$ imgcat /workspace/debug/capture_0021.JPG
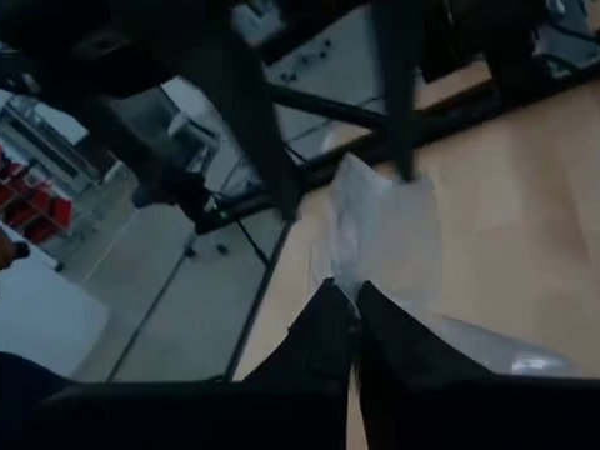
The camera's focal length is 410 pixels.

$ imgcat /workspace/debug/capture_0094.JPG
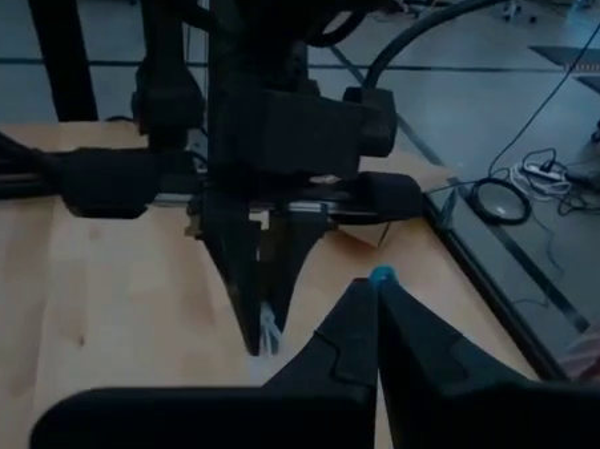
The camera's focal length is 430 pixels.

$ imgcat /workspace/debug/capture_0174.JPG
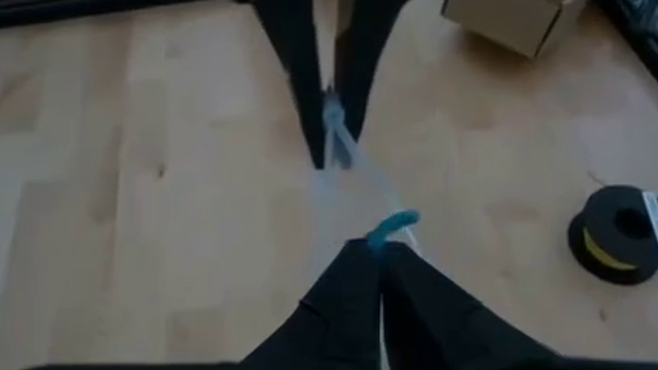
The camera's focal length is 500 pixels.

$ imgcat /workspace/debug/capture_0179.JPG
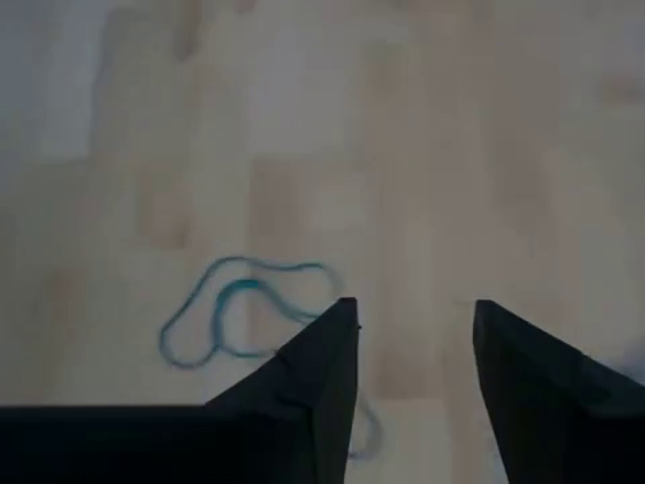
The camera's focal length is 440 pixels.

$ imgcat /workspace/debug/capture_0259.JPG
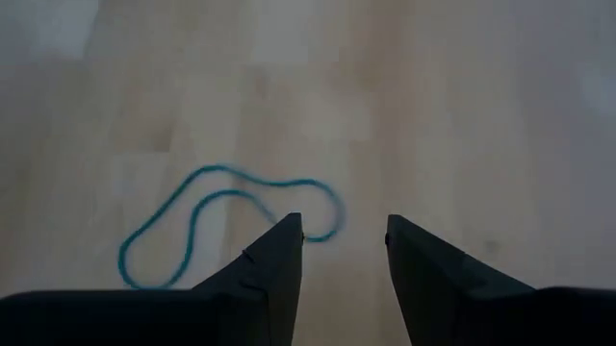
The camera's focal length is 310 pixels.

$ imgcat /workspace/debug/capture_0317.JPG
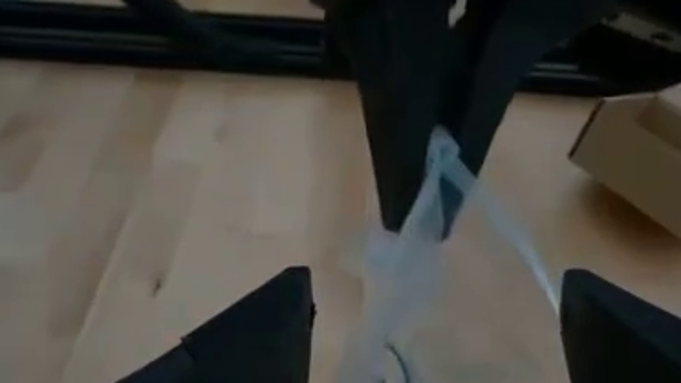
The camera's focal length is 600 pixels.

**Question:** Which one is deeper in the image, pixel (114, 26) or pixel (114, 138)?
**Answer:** It's pixel (114, 26).

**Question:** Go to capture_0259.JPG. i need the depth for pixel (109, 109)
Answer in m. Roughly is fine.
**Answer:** Pixel (109, 109) sits about 0.2 m away.

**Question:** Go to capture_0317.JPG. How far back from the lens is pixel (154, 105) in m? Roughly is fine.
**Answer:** Looks like 0.5 m.

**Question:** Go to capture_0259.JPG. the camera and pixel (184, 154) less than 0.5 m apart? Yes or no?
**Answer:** yes

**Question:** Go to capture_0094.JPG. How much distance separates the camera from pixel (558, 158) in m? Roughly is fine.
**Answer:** Depth: 2.4 m.

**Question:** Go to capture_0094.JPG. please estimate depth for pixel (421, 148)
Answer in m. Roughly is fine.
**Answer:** Estimated at 2.3 m.

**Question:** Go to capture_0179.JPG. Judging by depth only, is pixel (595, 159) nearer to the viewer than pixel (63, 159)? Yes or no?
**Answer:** yes

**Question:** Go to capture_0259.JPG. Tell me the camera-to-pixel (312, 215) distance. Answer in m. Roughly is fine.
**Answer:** It's about 0.2 m away.

